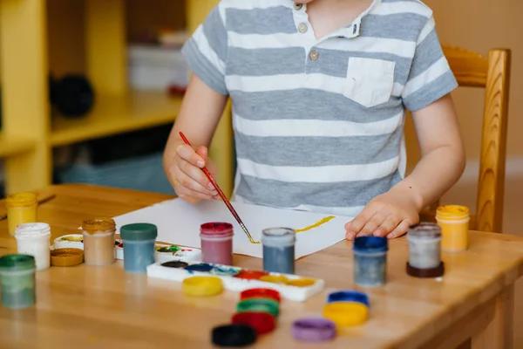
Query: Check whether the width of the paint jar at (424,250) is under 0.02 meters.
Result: nope
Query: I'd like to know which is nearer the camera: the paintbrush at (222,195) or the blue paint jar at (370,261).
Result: blue paint jar
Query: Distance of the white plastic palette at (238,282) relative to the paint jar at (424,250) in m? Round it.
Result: 0.2
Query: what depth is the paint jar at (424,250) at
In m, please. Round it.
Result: 1.3
